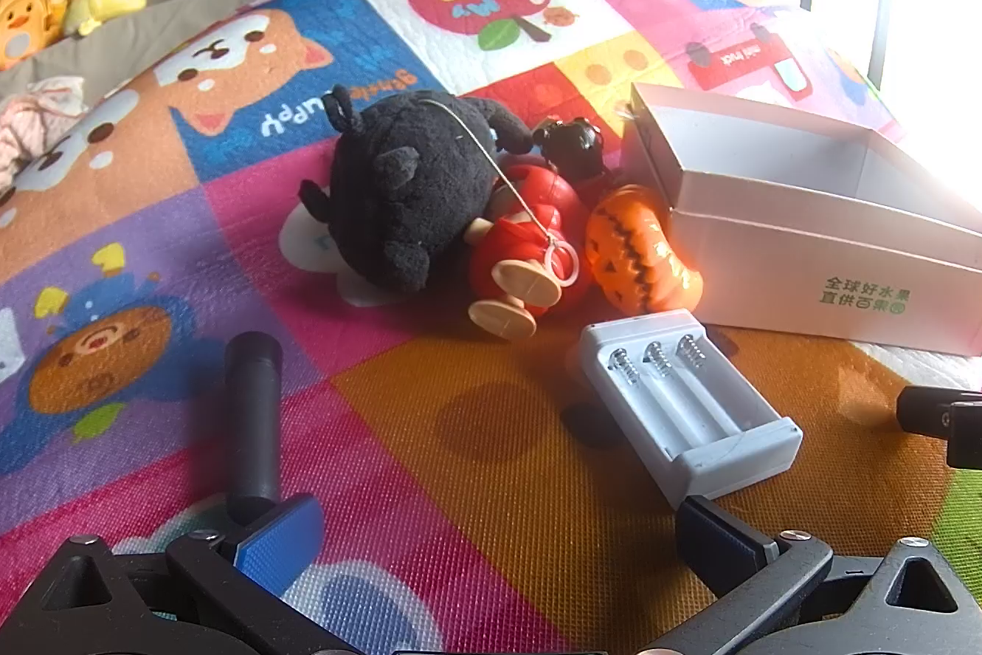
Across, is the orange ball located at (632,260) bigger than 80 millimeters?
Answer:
nope
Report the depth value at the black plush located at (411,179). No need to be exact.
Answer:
206 millimeters
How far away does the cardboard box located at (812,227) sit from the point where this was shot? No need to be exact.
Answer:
194 millimeters
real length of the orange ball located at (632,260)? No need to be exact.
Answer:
51 millimeters
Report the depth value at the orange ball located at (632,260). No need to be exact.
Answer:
203 millimeters
